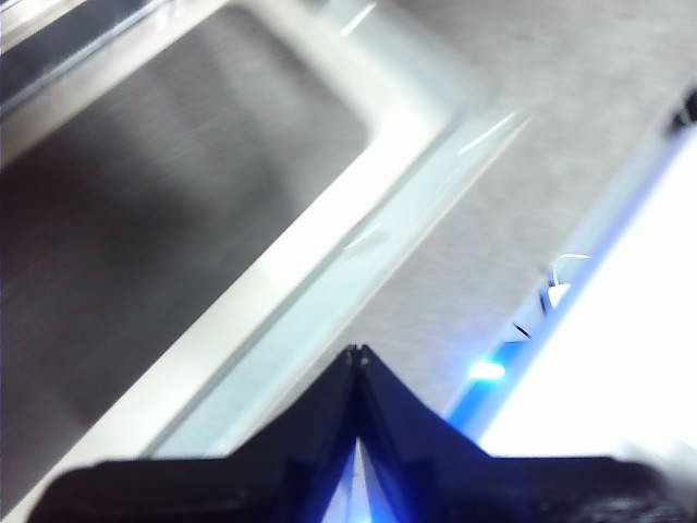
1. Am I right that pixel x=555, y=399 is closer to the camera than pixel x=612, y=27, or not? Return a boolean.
true
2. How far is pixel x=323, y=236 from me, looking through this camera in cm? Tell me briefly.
Estimated at 27.8 centimeters.
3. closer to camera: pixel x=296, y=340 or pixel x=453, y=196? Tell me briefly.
Pixel x=296, y=340, I think.
